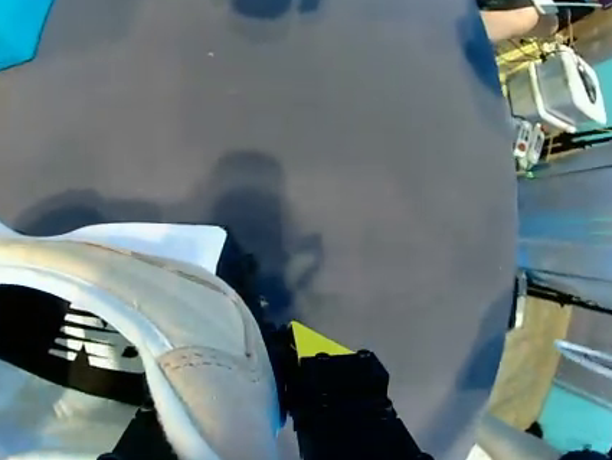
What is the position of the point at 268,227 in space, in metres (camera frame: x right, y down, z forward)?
(-0.035, -0.003, 0.285)

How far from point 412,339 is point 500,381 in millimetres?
1596

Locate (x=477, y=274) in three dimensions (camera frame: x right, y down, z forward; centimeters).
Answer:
(21.7, 5.9, 33.9)

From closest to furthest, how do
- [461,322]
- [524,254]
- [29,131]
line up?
[29,131] → [461,322] → [524,254]

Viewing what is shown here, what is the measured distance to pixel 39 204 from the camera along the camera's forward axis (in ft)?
0.764

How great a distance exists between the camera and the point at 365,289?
0.308m

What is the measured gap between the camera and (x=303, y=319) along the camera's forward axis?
0.296m

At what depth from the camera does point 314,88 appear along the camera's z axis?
28.8 centimetres

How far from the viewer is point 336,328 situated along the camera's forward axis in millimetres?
303

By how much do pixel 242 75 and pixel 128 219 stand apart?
0.602ft

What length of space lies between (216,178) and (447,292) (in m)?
0.286

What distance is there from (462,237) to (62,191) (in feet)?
1.478

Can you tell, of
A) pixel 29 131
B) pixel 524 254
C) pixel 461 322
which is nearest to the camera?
pixel 29 131

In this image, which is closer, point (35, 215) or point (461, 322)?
point (35, 215)

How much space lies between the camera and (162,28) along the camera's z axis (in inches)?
9.91

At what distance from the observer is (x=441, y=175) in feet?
1.055

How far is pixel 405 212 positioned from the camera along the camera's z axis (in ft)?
1.028

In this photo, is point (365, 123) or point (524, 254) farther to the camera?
point (524, 254)

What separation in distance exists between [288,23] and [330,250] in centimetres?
24.9

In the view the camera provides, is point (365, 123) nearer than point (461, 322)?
Yes

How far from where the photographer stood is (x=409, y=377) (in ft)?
1.071

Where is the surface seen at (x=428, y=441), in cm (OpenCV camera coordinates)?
(19.1, 31.2, 34.4)

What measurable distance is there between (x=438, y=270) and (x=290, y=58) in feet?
0.929
